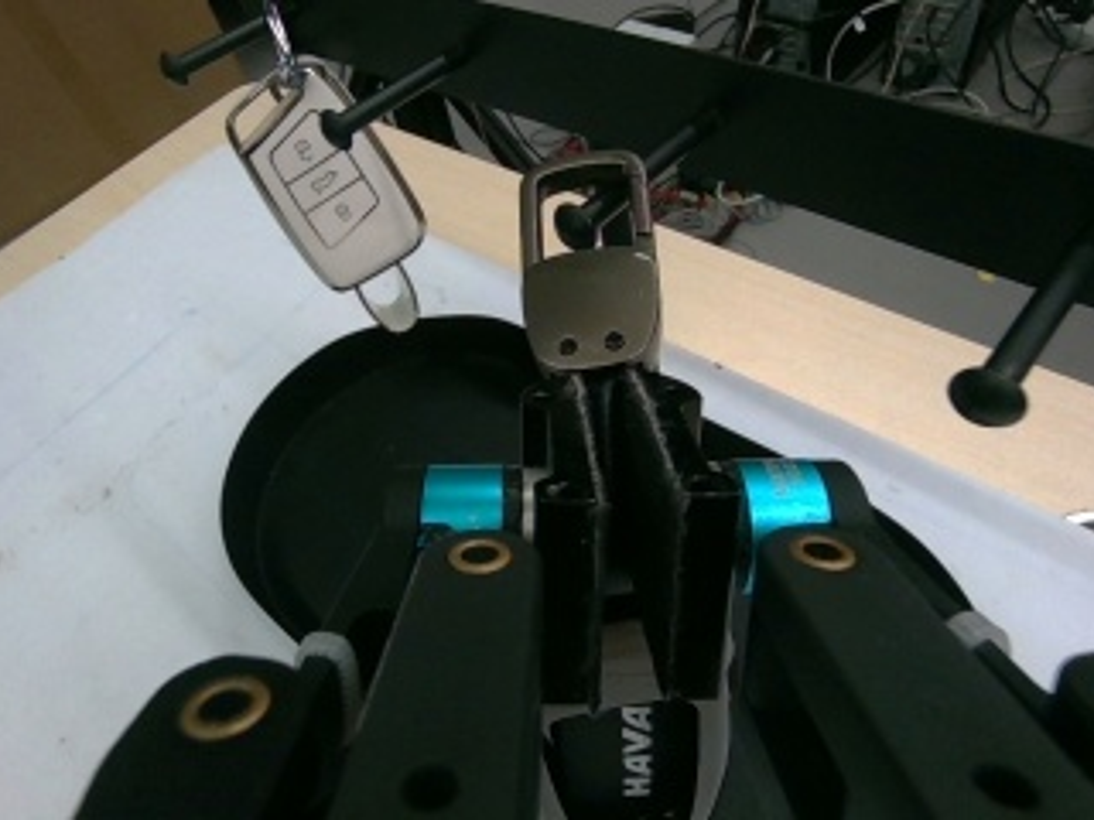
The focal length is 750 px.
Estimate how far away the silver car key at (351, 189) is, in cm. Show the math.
Real size ~ 3.7 cm
Endpoints: (288, 231), (392, 164)
Size in pixels = sqrt((392 - 288)**2 + (231 - 164)**2) = 124 px
Distance = focal length * real size / size in pixels = 750 * 3.7 / 124 = 22.4 cm
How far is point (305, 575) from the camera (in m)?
0.304
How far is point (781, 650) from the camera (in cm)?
6.7
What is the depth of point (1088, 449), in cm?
29.9
